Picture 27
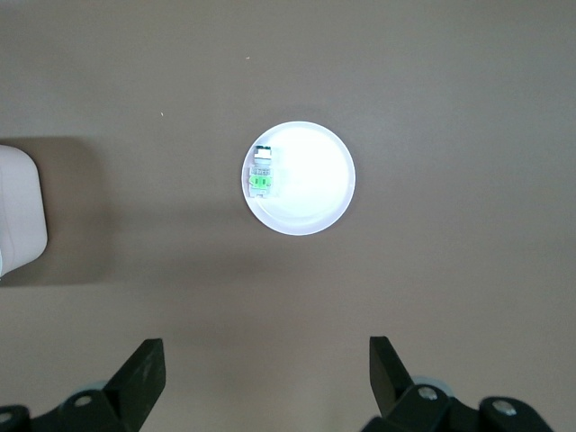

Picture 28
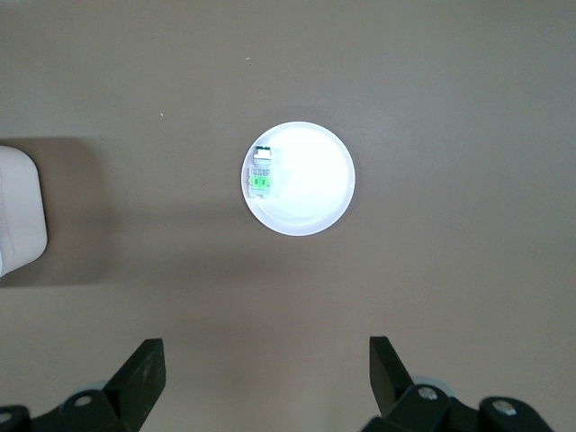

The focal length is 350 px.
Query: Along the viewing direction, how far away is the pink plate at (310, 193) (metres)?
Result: about 0.584 meters
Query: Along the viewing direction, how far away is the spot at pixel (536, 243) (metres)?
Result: about 0.592 meters
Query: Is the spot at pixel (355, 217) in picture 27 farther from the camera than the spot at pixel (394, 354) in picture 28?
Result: yes
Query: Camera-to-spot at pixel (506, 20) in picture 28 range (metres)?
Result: about 0.543 meters
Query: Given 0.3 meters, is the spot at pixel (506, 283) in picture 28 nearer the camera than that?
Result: no
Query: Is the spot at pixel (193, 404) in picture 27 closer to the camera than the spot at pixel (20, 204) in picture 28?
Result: no
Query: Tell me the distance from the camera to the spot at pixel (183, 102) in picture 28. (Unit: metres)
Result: about 0.569 meters
